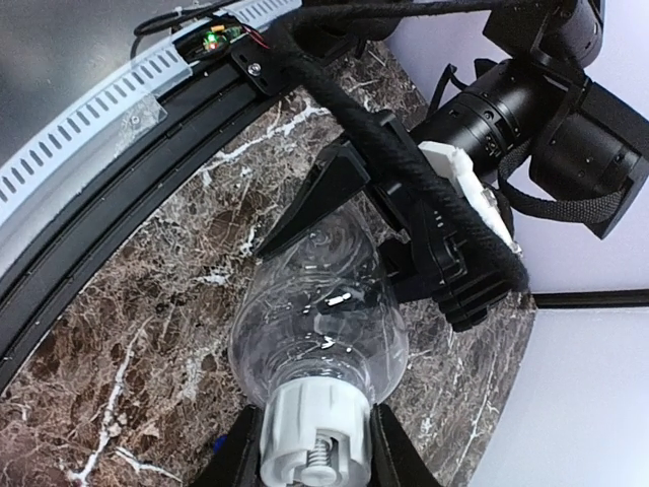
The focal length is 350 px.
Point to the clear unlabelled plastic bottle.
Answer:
[325,325]

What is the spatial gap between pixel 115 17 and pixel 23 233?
0.734 feet

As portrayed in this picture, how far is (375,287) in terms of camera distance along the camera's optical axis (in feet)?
0.465

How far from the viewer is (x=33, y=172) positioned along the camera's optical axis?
0.710 feet

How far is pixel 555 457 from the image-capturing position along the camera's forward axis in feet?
1.514

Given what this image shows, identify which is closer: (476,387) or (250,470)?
(250,470)

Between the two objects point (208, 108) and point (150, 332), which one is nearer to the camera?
point (150, 332)

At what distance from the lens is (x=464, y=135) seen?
0.166 meters

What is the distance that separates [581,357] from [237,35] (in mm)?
843

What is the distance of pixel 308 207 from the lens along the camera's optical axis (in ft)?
0.557

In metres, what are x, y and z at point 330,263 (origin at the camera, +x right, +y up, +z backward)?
(0.007, -0.008, -0.151)

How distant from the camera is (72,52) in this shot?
0.762 feet

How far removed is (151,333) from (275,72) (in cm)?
29.1

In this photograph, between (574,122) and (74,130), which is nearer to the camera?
(574,122)

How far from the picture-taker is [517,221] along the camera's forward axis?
2.066 feet

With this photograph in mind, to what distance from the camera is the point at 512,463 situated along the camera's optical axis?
51.3 cm

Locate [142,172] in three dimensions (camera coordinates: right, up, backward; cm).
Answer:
(-15.0, 6.2, -27.3)

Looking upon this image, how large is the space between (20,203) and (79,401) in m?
0.169
